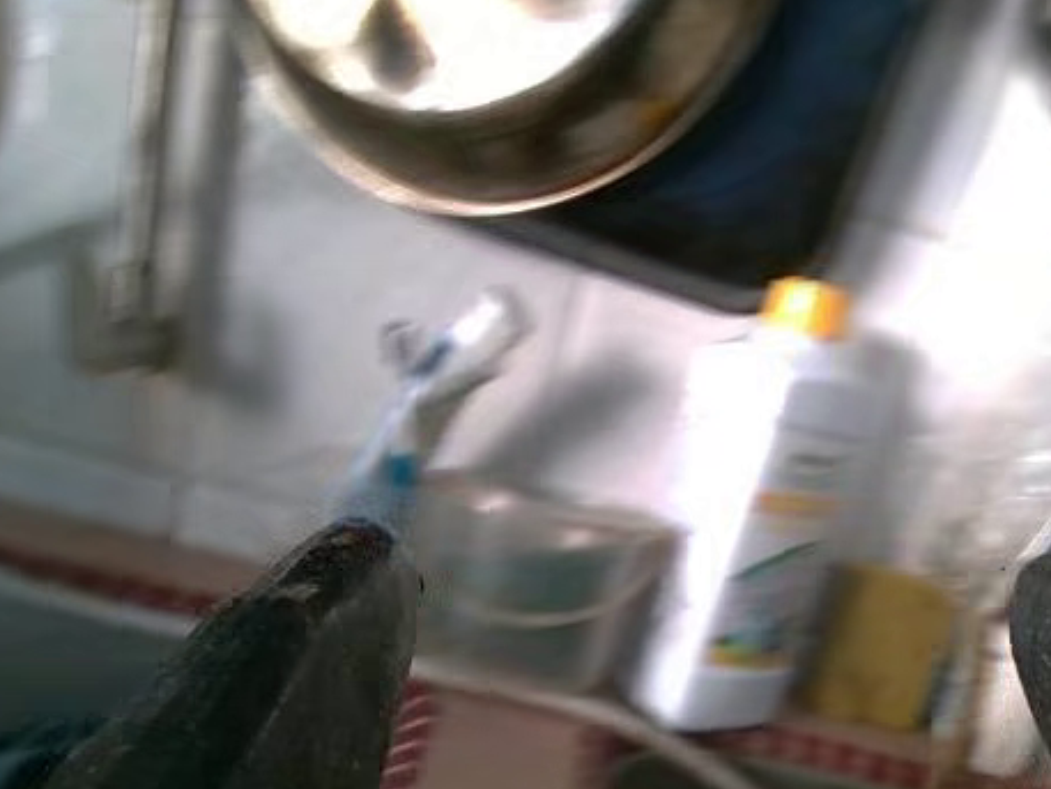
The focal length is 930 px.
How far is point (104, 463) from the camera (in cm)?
51.7
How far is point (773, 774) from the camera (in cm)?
48.9
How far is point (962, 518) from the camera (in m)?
0.51
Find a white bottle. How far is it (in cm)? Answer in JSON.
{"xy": [778, 412], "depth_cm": 42.9}
